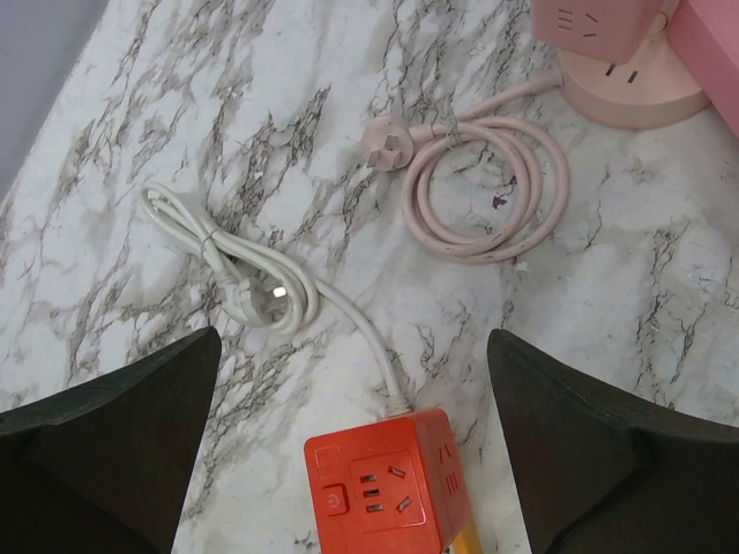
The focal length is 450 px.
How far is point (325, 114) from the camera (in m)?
0.359
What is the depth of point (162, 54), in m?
0.447
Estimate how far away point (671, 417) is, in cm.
7.9
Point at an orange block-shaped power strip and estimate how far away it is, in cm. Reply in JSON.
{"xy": [388, 489], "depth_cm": 20.0}
